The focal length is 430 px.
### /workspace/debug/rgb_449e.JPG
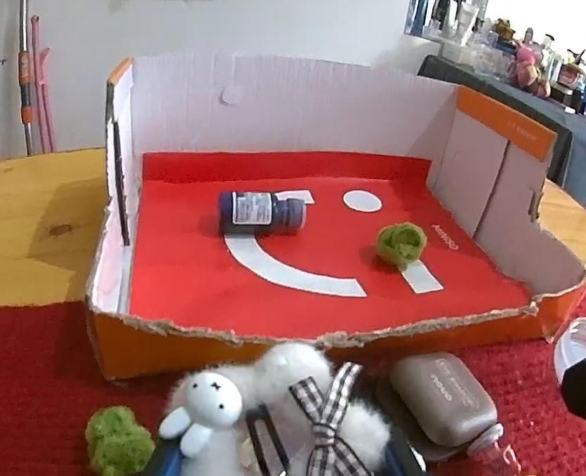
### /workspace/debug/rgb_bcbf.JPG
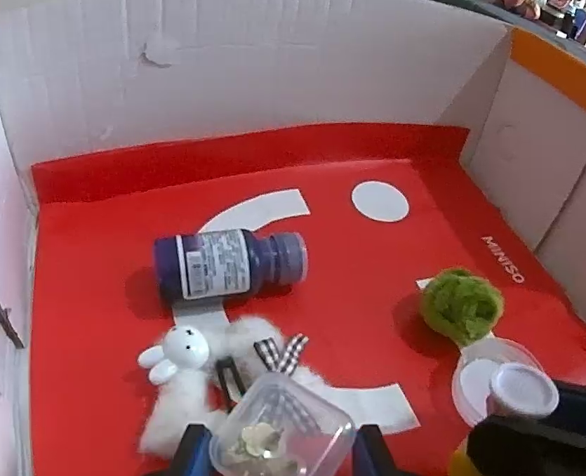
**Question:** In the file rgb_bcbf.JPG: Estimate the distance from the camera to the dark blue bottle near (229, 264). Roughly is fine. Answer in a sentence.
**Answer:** The camera is 15 centimeters from the dark blue bottle near (229, 264).

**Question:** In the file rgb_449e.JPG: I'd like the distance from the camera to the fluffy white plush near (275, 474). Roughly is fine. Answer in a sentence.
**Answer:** I'd estimate 9 centimeters.

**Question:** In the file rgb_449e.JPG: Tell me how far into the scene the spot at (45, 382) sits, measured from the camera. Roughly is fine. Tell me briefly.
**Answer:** 17 centimeters.

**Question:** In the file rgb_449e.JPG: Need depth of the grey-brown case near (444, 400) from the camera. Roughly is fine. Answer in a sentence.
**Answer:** It's about 16 centimeters away.

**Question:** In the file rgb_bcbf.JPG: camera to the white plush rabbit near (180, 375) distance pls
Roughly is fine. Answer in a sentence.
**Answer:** It's about 13 centimeters away.

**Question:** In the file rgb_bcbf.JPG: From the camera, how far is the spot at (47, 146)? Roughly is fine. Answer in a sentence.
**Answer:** The depth is 18 centimeters.

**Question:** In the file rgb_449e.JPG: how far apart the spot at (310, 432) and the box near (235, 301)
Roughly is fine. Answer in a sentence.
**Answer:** I get 14 centimeters.

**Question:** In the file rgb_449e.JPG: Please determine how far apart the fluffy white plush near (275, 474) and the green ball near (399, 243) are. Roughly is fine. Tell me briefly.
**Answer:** Looks like 20 centimeters.

